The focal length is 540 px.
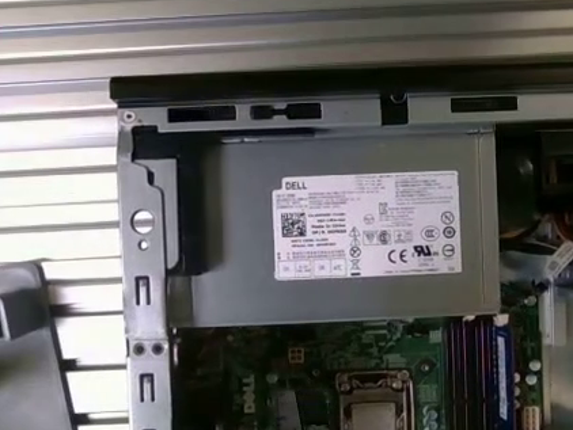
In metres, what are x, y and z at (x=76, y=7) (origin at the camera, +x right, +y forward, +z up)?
(-0.147, 0.373, 0.145)

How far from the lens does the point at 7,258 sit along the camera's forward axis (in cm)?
36.6

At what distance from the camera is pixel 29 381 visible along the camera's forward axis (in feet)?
1.18

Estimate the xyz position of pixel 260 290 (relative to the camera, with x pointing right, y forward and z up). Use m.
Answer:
(-0.011, 0.222, -0.032)

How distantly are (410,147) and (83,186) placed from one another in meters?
0.24

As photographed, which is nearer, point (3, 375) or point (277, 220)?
point (277, 220)

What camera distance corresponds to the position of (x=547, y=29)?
0.39m

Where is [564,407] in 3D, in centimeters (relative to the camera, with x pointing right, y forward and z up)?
(20.0, 39.0, -13.9)

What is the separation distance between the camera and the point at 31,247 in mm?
367

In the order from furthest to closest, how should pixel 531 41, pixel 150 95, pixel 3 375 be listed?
pixel 531 41, pixel 3 375, pixel 150 95

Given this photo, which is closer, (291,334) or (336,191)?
(336,191)

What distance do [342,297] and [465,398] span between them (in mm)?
193

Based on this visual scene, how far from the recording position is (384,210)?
8.92 inches

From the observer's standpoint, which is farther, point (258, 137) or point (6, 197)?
point (6, 197)

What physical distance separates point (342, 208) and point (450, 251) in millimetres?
48

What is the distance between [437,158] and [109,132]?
23.8 cm

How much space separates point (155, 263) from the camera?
0.672ft

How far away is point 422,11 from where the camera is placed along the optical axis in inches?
15.15

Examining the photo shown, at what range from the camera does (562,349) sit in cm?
38.9

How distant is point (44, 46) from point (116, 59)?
5.2 centimetres

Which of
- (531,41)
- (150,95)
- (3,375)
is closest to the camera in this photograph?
(150,95)

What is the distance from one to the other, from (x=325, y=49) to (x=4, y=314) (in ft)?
0.91

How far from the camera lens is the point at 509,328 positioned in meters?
0.35
